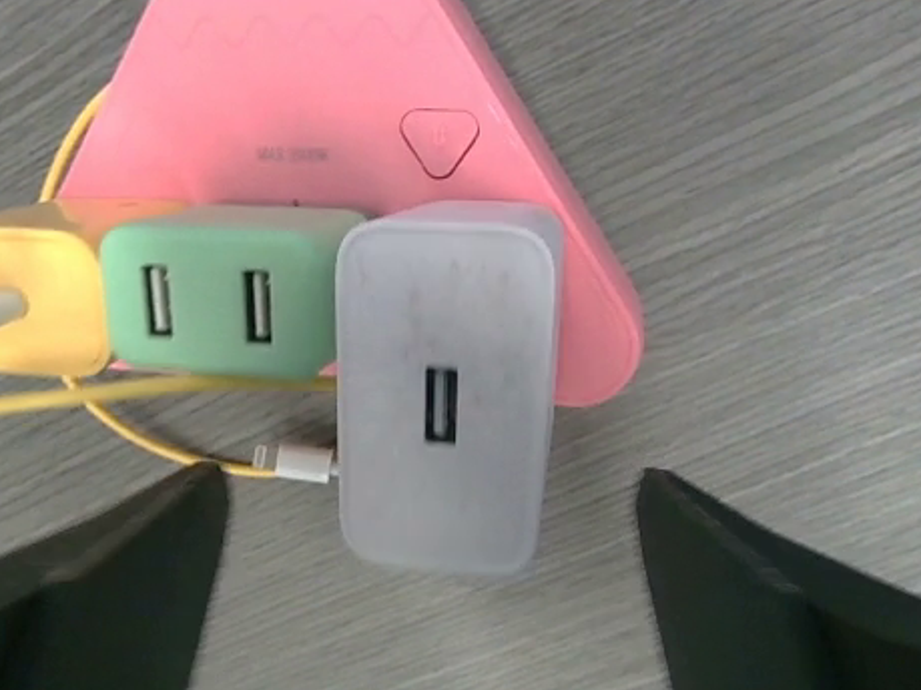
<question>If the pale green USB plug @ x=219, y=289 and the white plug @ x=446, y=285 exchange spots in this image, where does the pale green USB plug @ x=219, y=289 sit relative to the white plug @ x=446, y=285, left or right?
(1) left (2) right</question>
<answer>(2) right</answer>
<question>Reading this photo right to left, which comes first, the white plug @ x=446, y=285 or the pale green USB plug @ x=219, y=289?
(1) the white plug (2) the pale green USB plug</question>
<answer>(1) the white plug</answer>
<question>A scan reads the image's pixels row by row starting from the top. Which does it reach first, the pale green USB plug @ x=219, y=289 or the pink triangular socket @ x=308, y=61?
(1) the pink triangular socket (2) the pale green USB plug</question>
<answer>(1) the pink triangular socket</answer>
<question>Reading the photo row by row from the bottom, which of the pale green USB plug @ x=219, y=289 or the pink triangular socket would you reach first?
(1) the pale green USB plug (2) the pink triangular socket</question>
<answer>(1) the pale green USB plug</answer>
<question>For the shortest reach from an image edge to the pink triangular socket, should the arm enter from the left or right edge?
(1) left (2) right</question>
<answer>(1) left</answer>
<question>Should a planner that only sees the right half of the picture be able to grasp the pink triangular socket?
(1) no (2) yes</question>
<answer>(1) no</answer>
